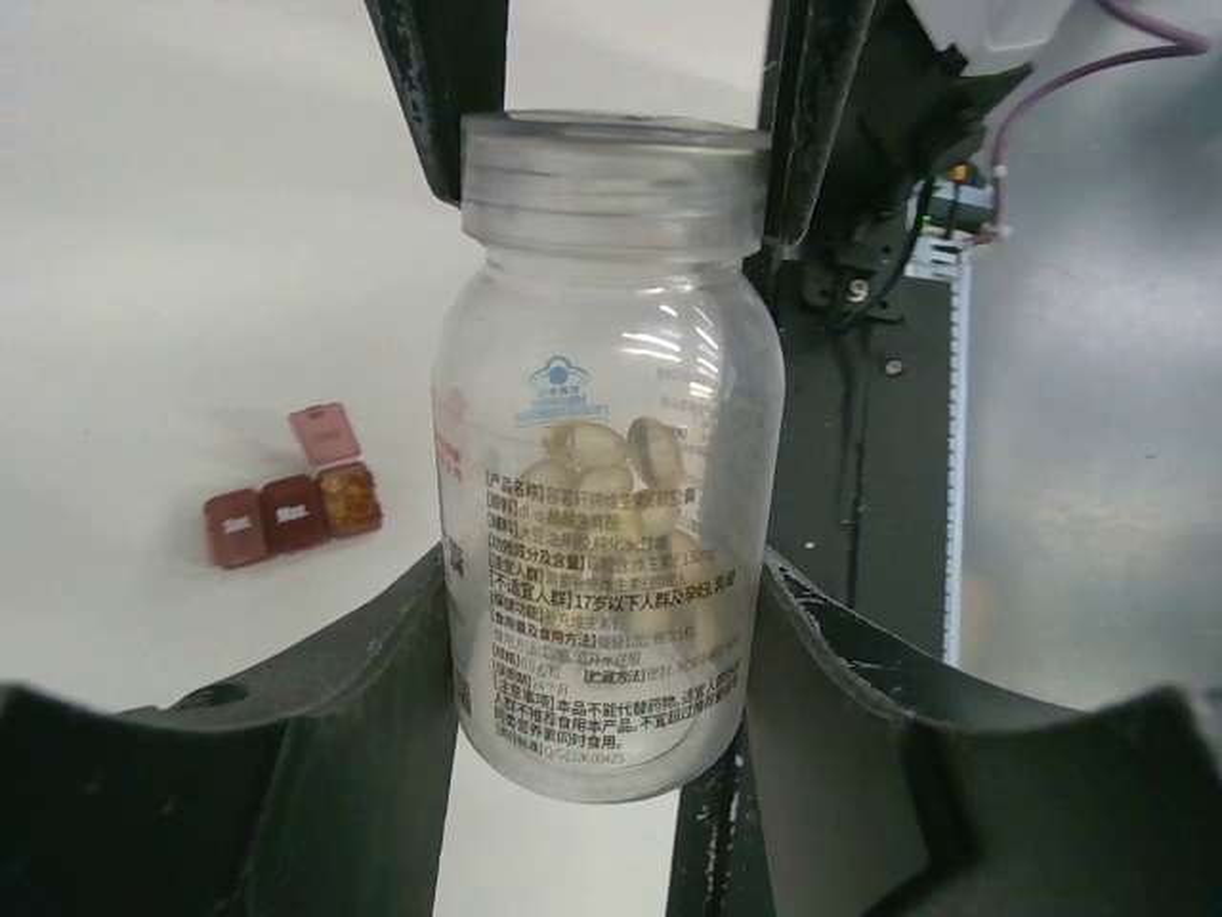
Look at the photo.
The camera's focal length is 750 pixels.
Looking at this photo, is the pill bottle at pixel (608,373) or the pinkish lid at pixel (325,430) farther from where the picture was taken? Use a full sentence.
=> Out of the pill bottle at pixel (608,373) and the pinkish lid at pixel (325,430), the one further from the camera is the pinkish lid.
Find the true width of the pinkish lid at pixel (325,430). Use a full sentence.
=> The width across the pinkish lid at pixel (325,430) works out to 27 mm.
